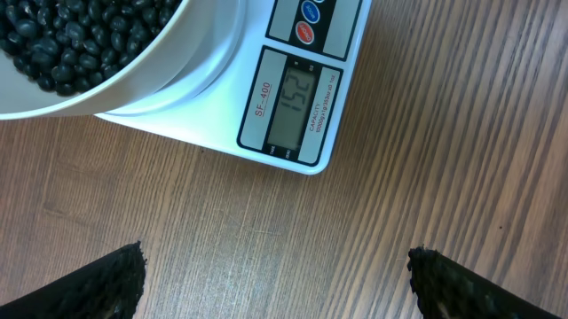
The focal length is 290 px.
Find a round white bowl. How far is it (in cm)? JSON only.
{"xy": [151, 71], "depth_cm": 11.5}
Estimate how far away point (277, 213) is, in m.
0.207
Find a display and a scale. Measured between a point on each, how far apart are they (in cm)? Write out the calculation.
Display: at (293, 105), depth ≈ 18.8 cm
Scale: at (251, 103), depth ≈ 18.6 cm
Gap across the image ≈ 2.7 cm
Depth gap = 18.8 - 18.6 = 0.2 cm
Straight-line distance = √(gap across the image² + depth gap²) = √(2.7² + 0.2²) = 2.7 cm
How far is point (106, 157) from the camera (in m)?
0.209
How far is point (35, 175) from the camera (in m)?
0.210
